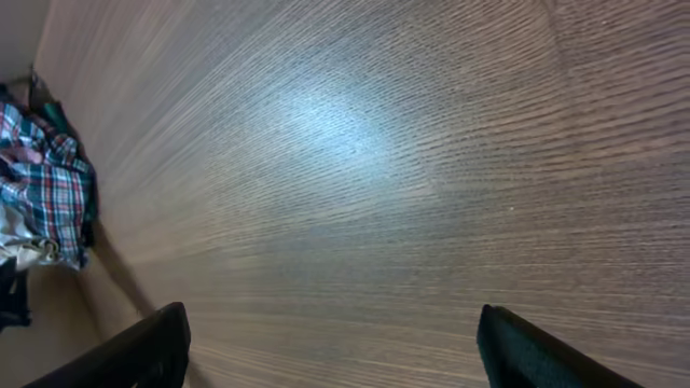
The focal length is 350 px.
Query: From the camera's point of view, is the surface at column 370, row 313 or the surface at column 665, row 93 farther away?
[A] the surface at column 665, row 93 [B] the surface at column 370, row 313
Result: B
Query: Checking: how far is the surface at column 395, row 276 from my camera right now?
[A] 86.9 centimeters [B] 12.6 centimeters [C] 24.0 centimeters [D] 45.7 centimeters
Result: C
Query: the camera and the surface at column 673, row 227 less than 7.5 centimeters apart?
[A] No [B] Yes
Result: A
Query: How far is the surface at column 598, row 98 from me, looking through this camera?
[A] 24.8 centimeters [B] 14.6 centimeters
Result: B
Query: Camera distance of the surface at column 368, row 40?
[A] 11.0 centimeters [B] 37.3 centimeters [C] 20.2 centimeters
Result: C
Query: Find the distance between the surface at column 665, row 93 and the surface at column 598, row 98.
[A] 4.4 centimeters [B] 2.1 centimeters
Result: B
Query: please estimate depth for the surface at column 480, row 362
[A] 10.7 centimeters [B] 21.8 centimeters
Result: B
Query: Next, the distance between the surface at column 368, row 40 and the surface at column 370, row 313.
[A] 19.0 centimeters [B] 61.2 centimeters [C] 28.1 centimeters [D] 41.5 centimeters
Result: A
